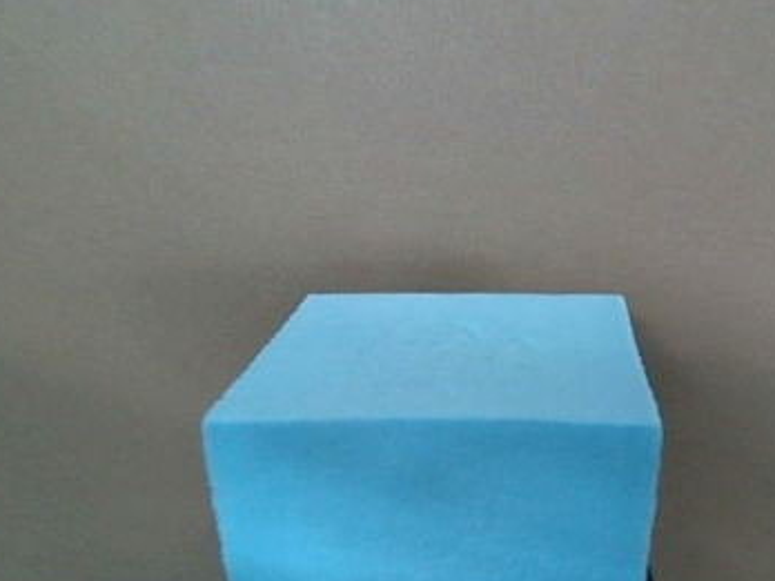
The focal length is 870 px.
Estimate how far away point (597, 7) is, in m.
0.187
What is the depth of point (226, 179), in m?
0.194
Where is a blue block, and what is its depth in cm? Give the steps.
Pixel: (430, 461)
Opposite edges: (221, 542), (649, 542)
Size in pixels = 649 - 221 = 428 px
True size ~ 6.1 cm
Distance from the camera = focal length * true size / size in pixels = 870 * 6.1 / 428 = 12.4 cm
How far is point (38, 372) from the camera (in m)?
0.202
